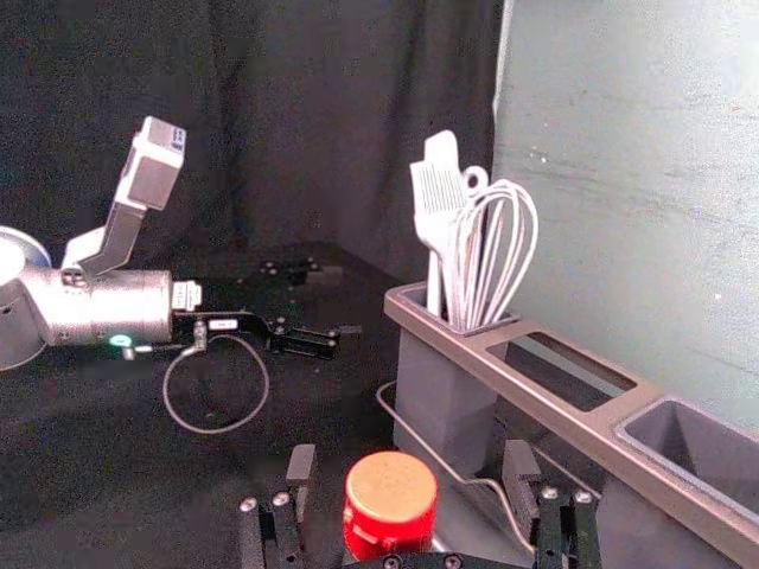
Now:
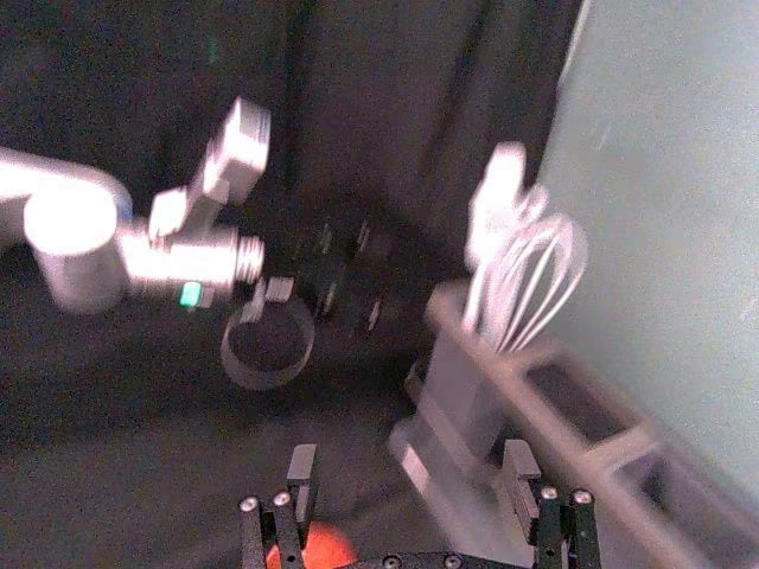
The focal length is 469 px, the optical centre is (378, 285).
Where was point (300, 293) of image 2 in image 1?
[248, 328]
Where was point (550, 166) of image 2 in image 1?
hidden
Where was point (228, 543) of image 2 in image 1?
out of view
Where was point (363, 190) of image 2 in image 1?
[317, 242]
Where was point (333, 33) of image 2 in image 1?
[266, 90]
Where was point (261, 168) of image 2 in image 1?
[177, 171]
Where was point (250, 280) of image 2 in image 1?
[188, 315]
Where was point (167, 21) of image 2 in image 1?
[95, 91]
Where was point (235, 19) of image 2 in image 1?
[165, 83]
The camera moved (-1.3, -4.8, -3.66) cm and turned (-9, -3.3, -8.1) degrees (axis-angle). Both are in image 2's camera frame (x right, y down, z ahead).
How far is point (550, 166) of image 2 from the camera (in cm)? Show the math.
Match in image 1: hidden, so can't triangulate
Estimated depth ≈ 92.0 cm
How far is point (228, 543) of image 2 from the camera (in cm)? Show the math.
Match in image 1: out of view, so can't triangulate
Estimated depth ≈ 33.0 cm
